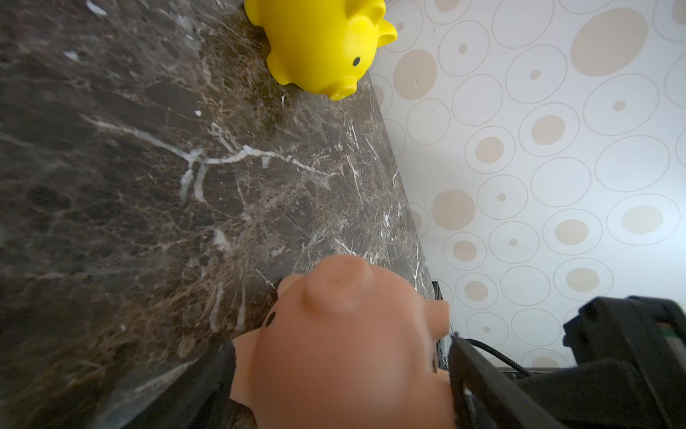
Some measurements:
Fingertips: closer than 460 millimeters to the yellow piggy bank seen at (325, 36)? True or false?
True.
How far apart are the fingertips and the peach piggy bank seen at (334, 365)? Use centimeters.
0.5
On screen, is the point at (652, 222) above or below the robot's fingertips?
Above.
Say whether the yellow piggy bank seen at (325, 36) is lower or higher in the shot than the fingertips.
Higher.
